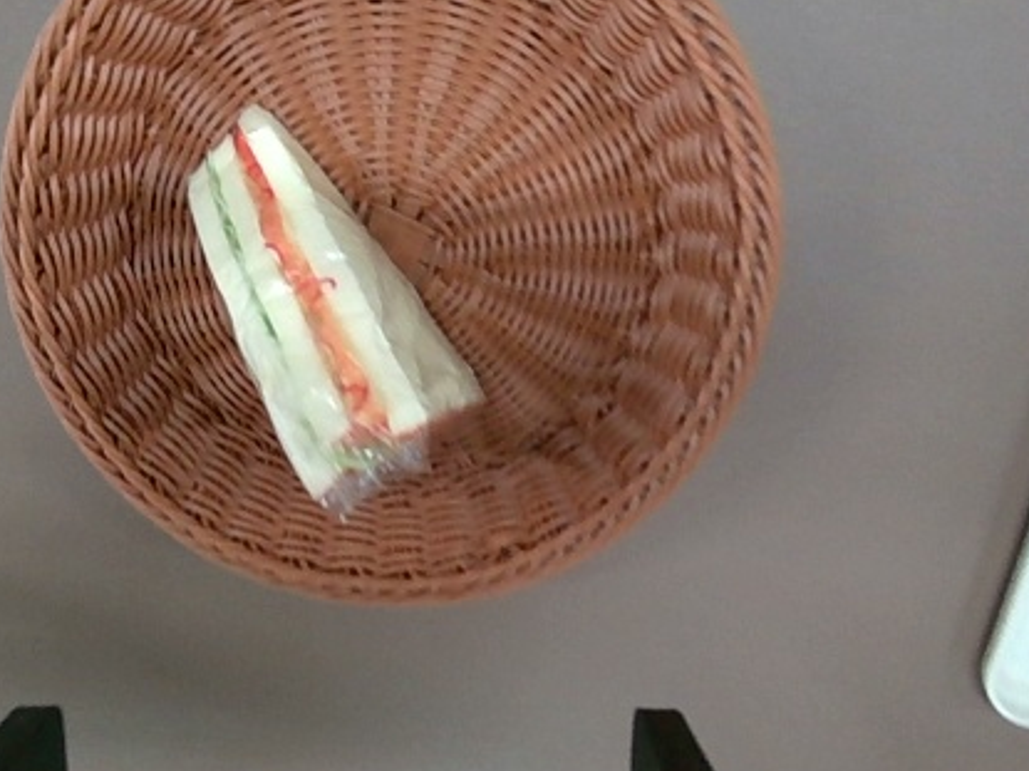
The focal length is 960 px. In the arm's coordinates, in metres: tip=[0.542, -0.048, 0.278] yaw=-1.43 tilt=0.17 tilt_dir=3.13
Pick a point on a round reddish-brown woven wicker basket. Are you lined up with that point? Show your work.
Round reddish-brown woven wicker basket: pixel (621, 102)
Spot straight below the gripper: (400, 417)
Gap right in the picture ~ 0.085 m
Gap up in the picture ~ 0.093 m
Picture right, in the arm's axes = (cos(yaw), sin(yaw)) = (cos(-1.43), sin(-1.43)) = (0.140, -0.990)
Picture up, in the arm's axes = (-sin(yaw), cos(yaw)) = (0.990, 0.140)
Move = gap right * picture right + gap up * picture up = 0.085 * (0.140, -0.990) + 0.093 * (0.990, 0.140) = (0.104, -0.071) m
Target = tip + move = (0.542, -0.048) + (0.104, -0.071) = (0.646, -0.119) m
Length of the move = sqrt(0.104**2 + (-0.071)**2) = 0.126 m
Lined up (within 0.02 m)? 0.126 >= 0.02, so no
